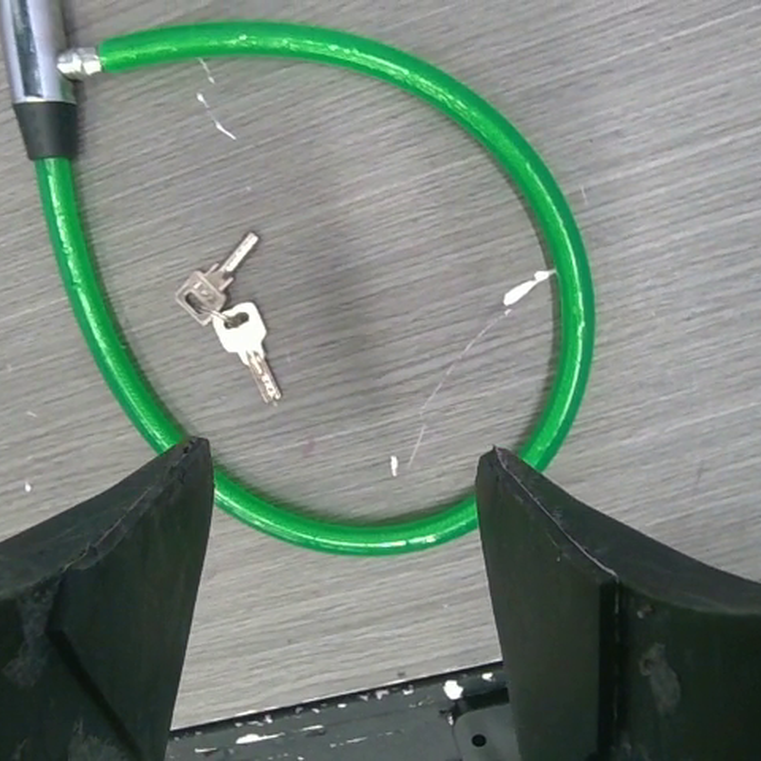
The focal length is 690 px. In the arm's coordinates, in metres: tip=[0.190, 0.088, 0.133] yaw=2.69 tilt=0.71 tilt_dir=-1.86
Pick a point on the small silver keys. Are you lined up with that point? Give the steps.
Small silver keys: at (229, 325)
Going straight down, the gripper lands at: (390, 371)
Offset right in the image ≈ -0.063 m
Offset up in the image ≈ 0.017 m
Image right, in the arm's axes = (cos(yaw), sin(yaw)) = (cos(2.69), sin(2.69)) = (-0.900, 0.436)
Image up, in the arm's axes = (-sin(yaw), cos(yaw)) = (-0.436, -0.900)
Move = offset right × image right + offset up × image up = -0.063 × (-0.900, 0.436) + 0.017 × (-0.436, -0.900) = (0.049, -0.043) m
Goal = tip + move = (0.190, 0.088) + (0.049, -0.043) = (0.239, 0.045) m
Distance to move = √(0.049² + (-0.043)²) = 0.065 m
Lined up (within 0.02 m)? 0.065 ≥ 0.02, so no
